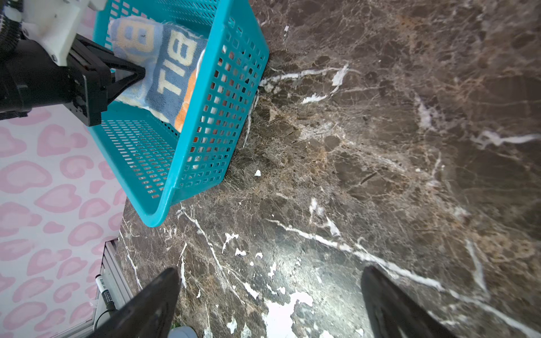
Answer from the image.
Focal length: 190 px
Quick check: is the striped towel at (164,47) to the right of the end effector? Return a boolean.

false

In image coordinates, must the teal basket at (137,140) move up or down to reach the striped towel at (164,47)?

up

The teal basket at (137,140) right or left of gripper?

left

